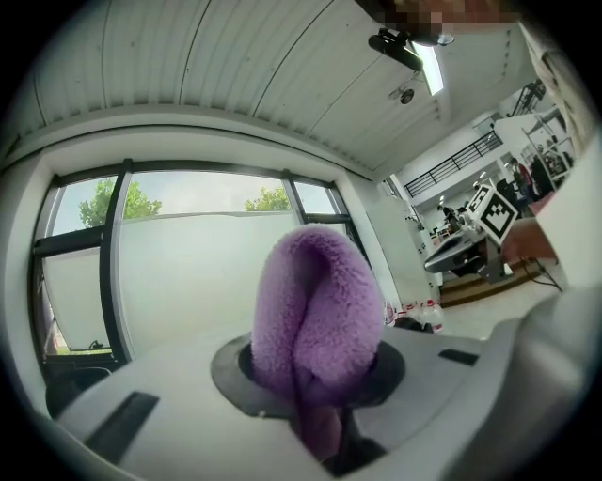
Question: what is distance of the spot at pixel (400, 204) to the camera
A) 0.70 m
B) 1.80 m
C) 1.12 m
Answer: B

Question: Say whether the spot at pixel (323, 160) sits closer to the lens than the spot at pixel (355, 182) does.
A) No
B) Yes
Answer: B

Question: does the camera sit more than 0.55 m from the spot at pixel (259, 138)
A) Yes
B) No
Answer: A

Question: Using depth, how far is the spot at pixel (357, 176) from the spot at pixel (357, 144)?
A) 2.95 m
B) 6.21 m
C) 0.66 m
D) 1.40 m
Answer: C

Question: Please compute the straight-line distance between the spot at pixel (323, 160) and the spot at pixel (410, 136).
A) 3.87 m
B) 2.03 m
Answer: B

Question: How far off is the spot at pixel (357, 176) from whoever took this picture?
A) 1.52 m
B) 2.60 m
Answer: B

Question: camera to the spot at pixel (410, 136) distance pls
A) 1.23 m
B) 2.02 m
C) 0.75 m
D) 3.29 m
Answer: B

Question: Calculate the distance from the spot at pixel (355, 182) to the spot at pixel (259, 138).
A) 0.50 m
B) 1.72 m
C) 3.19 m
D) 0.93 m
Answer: B

